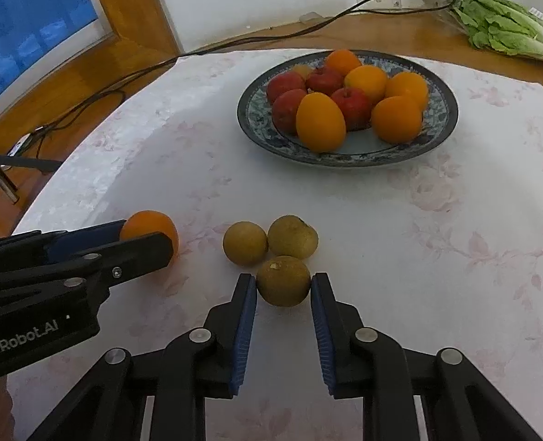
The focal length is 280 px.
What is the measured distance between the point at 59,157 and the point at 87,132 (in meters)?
0.06

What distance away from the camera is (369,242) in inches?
5.73

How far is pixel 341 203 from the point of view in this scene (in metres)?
0.16

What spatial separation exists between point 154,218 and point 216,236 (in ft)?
0.13

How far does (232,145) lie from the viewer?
216mm

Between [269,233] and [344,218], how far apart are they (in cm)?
4.5

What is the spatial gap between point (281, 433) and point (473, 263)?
0.13 meters

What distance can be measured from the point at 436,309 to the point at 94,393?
14.0cm

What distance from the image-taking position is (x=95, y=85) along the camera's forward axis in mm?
420

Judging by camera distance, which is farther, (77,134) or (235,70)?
(77,134)

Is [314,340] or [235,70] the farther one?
[235,70]

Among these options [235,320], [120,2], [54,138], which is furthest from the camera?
[54,138]

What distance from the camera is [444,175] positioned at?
0.517ft

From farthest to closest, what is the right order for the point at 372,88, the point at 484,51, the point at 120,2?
the point at 120,2 > the point at 484,51 > the point at 372,88

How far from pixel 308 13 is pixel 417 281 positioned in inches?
18.61

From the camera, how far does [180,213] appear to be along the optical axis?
186 mm

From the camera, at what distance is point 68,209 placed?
22.4cm

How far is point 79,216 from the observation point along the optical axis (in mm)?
213

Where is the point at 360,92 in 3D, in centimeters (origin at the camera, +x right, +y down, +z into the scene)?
(6.0, -8.6, 17.3)

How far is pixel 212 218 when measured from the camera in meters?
0.18

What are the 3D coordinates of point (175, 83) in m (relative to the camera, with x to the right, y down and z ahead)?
(-0.127, -0.177, 0.326)

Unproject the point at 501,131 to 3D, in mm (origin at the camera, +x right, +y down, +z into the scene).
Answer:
(186, -70, 166)

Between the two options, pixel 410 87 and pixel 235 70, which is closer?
pixel 410 87
